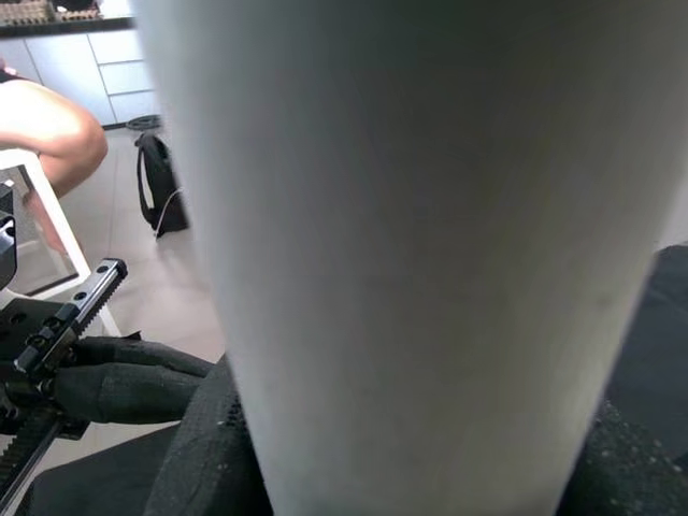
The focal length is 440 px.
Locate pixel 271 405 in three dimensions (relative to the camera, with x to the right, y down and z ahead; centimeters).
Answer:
(-1.1, 2.1, 6.1)

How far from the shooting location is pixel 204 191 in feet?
0.16

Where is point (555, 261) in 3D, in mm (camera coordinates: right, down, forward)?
(22, 1, 47)

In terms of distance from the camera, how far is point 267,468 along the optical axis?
6.4 centimetres

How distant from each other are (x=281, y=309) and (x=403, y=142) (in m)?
0.02

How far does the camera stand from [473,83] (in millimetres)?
39

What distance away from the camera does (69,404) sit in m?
0.21

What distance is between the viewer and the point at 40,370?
199 millimetres

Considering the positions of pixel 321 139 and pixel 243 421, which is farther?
pixel 243 421

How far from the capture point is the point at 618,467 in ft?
0.21

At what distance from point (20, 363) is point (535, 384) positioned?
221 mm

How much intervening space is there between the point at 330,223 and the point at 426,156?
0.01 meters

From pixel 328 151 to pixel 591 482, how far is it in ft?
0.20

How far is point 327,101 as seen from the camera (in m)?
0.04

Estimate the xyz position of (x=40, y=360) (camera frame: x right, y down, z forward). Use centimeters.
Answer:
(-14.2, 4.8, 19.8)

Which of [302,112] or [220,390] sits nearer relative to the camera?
[302,112]

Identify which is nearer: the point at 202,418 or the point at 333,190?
the point at 333,190

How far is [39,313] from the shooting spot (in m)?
0.21

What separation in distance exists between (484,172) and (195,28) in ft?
0.10

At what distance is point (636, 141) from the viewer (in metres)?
0.04

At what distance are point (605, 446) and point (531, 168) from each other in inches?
1.89
